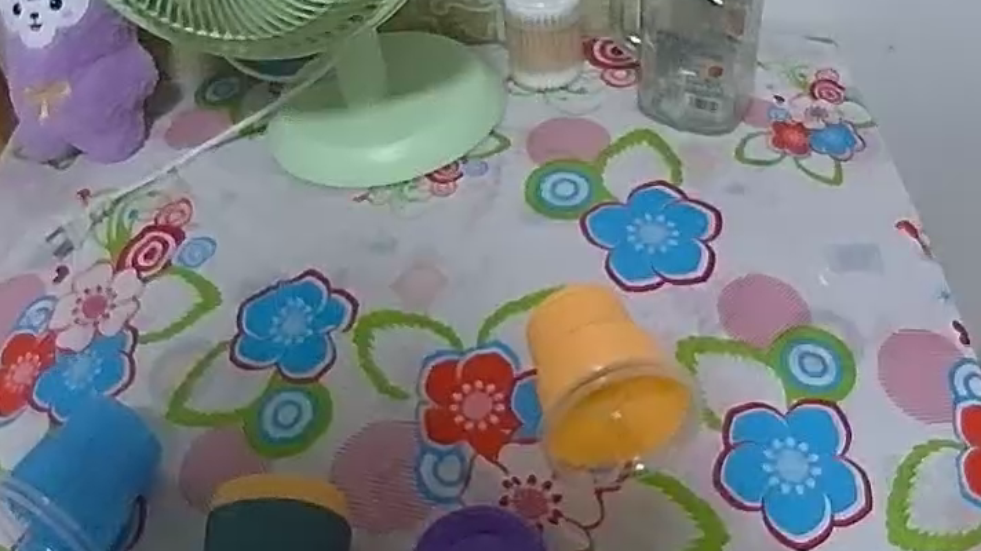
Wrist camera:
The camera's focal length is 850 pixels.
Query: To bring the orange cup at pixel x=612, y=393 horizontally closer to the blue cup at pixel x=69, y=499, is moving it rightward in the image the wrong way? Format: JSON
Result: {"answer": "yes"}
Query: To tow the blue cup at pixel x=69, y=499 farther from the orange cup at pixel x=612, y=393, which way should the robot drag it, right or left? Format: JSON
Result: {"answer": "left"}
